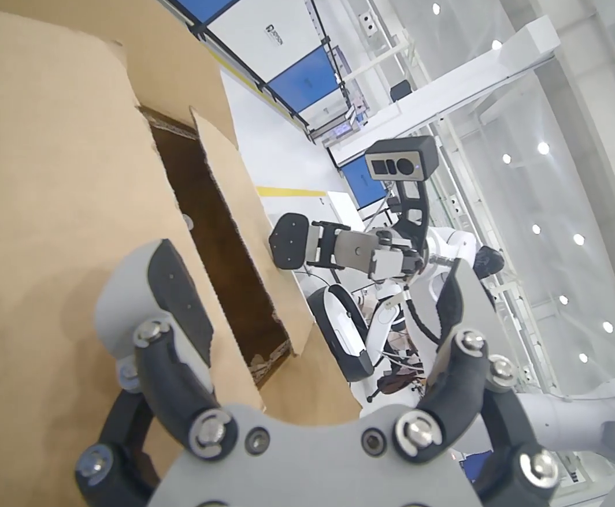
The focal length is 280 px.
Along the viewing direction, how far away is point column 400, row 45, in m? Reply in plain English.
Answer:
The camera is separated from point column 400, row 45 by 5.233 m.
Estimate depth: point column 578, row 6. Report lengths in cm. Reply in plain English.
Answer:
Point column 578, row 6 has a depth from the camera of 316.7 cm.
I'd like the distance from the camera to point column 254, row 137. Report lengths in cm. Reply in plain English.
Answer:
Along the camera's viewing axis, point column 254, row 137 is 290.7 cm out.
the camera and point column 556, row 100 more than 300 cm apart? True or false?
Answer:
True.
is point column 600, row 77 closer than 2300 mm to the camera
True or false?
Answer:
False.
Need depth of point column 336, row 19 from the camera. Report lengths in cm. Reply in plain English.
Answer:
Point column 336, row 19 lies at roughly 522.4 cm from the camera.
